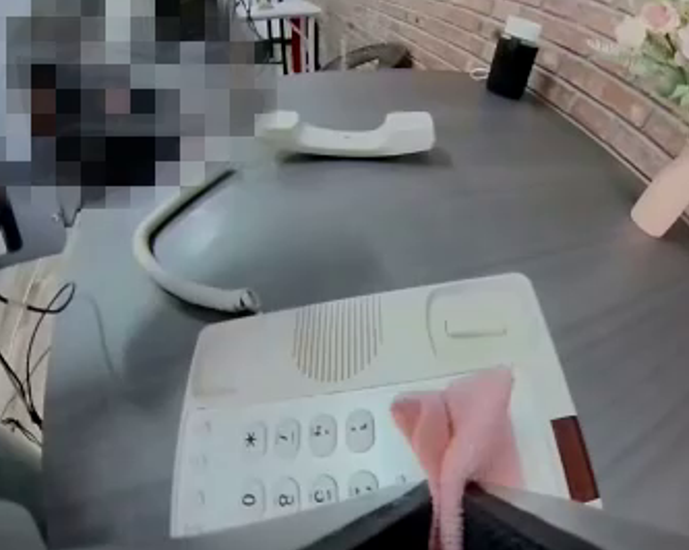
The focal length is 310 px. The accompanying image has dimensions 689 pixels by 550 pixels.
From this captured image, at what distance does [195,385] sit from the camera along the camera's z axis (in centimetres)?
18.7

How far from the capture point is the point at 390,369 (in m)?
0.15

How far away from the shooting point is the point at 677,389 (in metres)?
0.16

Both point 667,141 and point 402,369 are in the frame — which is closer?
point 402,369

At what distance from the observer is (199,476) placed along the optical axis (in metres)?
0.15

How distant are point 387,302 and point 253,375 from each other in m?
0.09

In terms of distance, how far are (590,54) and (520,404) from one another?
0.70 metres

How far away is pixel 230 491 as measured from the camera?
138 millimetres

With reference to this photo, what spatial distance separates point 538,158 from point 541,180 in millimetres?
70

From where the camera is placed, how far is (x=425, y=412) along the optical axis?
100 millimetres

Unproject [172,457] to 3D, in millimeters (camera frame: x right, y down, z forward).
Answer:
(-114, 107, 176)

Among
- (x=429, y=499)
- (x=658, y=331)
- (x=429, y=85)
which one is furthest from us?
(x=429, y=85)

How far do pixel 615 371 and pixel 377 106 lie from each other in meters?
0.50

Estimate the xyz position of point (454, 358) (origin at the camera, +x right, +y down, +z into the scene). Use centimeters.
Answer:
(5.3, 4.1, 14.4)

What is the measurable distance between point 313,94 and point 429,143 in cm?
28.6

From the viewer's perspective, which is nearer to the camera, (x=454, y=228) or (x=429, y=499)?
(x=429, y=499)

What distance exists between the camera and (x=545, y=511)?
56mm

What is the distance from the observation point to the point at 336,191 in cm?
33.9

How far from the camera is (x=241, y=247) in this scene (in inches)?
11.58

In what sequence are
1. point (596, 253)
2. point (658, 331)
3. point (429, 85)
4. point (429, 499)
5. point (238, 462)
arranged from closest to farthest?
point (429, 499)
point (238, 462)
point (658, 331)
point (596, 253)
point (429, 85)

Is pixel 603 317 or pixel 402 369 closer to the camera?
pixel 402 369

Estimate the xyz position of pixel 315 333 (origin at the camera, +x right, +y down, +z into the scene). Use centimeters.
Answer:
(-1.7, 3.3, 17.9)

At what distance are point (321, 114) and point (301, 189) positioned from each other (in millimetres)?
198
